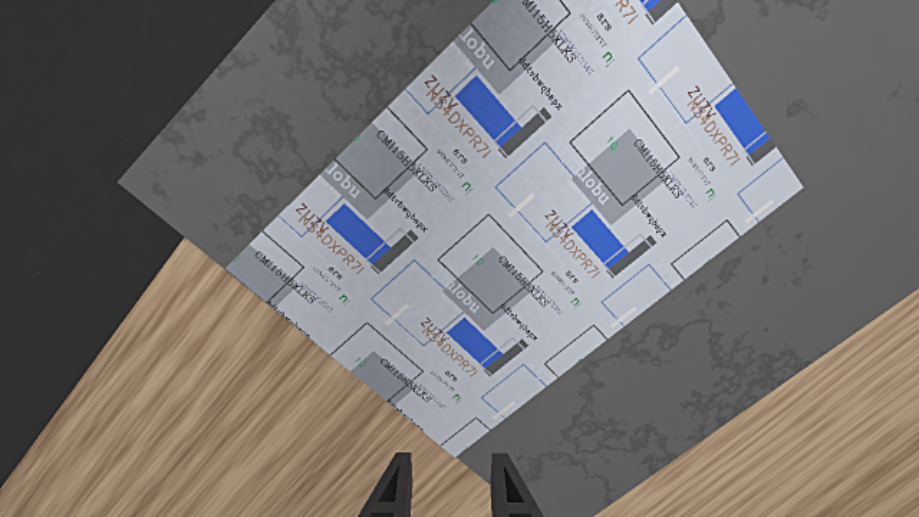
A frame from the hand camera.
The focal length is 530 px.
[request] How far left/right must the TCP travel to sit in line with the sheet of paper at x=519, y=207? Roughly is fine.
[reply] 39 mm right
[request] How far must the jaws travel forward to reach the level of the sheet of paper? Roughly is fine.
[reply] 218 mm
[request] Forward distance along the gripper's axis, fingertips to point x=830, y=98? Roughly is fine.
[reply] 237 mm
[request] Gripper-to-point x=830, y=98 alignment offset, please. Roughly is fine.
[reply] 221 mm right and 23 mm up
